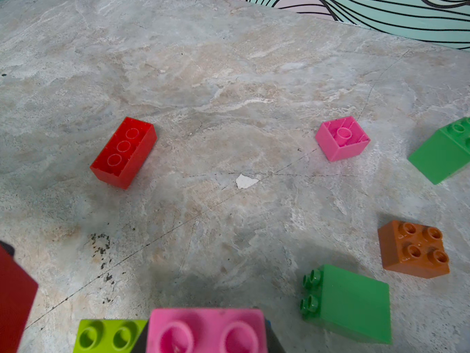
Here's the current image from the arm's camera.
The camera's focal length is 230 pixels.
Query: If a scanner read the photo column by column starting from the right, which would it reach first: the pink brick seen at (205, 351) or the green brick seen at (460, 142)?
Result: the green brick
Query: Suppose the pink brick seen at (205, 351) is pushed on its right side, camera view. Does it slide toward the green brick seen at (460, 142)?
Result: no
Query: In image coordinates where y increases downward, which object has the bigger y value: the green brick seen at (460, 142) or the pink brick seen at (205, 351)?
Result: the pink brick
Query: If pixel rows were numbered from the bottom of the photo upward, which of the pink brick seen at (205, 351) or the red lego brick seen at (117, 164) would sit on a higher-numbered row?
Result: the red lego brick
